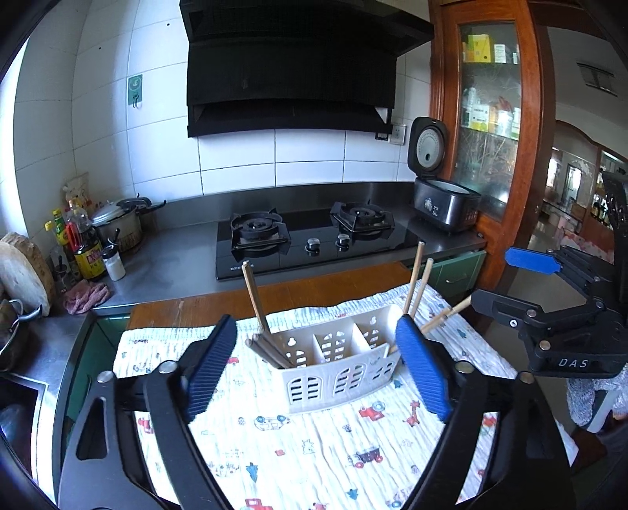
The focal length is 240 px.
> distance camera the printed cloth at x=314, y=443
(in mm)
275 mm
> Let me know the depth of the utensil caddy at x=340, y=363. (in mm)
264 mm
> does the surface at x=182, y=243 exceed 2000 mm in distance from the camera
No
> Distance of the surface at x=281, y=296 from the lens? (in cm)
58 cm
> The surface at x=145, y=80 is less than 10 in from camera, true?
No
